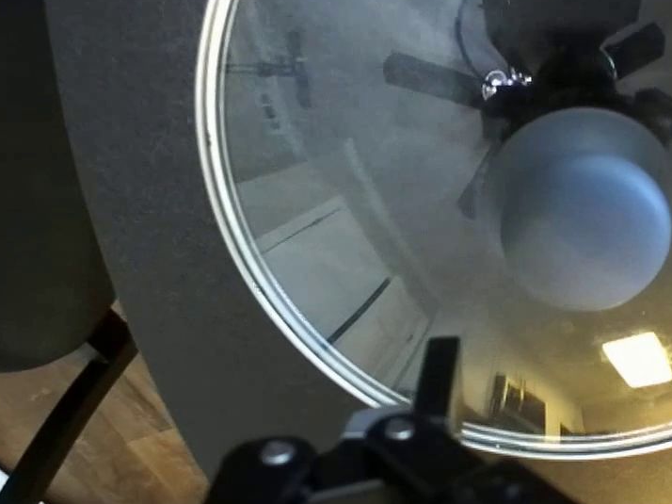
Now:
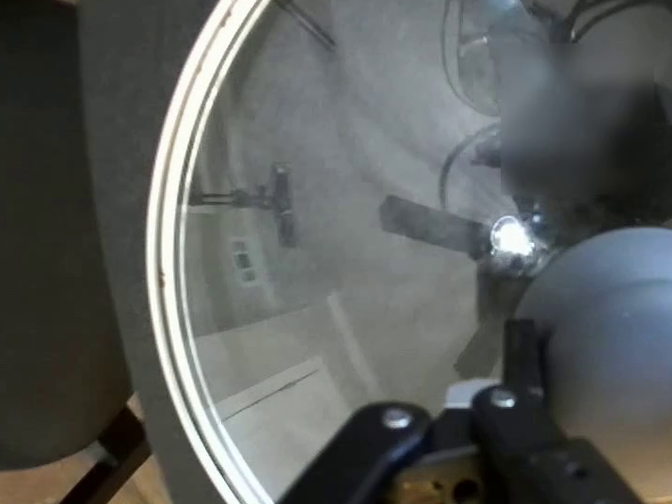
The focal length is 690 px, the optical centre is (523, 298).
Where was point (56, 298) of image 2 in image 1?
[33, 215]
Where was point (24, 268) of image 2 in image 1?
out of view
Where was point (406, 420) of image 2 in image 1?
on the gripper
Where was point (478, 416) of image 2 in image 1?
on the gripper
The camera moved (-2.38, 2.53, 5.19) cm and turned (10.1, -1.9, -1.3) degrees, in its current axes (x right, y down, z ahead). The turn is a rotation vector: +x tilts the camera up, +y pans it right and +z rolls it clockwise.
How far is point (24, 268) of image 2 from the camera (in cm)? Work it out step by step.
Same point in image 1: out of view, so can't triangulate
Estimated depth ≈ 51.8 cm
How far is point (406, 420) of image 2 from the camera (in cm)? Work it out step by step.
Same point in image 1: it moves with the camera, so can't triangulate
Estimated depth ≈ 11.5 cm
